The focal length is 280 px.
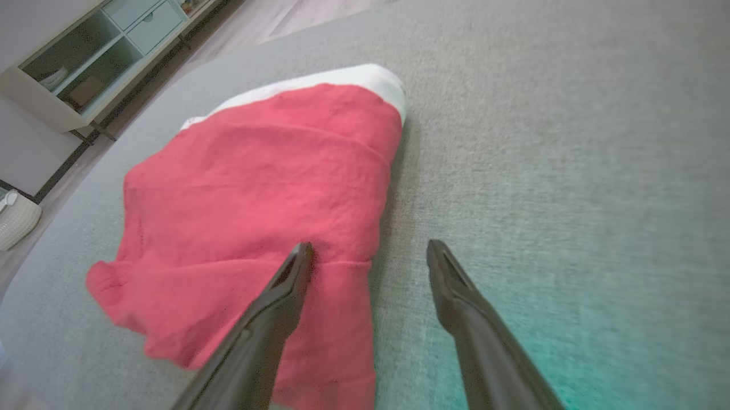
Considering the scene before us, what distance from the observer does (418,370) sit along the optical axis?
0.351 feet

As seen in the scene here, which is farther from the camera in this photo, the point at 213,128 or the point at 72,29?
the point at 72,29

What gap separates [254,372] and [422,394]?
6.8 centimetres

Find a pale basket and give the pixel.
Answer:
[13,218]

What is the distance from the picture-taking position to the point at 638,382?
81 mm

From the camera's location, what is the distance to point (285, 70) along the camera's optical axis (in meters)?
0.287

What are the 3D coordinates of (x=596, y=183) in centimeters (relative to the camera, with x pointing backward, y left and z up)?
(-11.1, -9.3, 1.8)

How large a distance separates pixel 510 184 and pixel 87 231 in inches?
15.17

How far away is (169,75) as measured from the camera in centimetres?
192.4

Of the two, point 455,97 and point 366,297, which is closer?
point 366,297

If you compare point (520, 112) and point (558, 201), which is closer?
point (558, 201)

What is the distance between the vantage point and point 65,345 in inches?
8.32

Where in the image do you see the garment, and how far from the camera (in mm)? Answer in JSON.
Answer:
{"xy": [257, 193], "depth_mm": 128}

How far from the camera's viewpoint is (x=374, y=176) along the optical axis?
11.9 centimetres

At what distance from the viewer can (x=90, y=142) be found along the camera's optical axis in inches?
67.75

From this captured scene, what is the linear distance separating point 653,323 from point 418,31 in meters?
0.244

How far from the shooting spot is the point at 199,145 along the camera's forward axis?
15.1cm

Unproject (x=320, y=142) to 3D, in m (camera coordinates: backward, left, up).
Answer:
(-0.125, 0.020, 0.038)

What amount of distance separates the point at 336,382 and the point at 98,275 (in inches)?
5.49
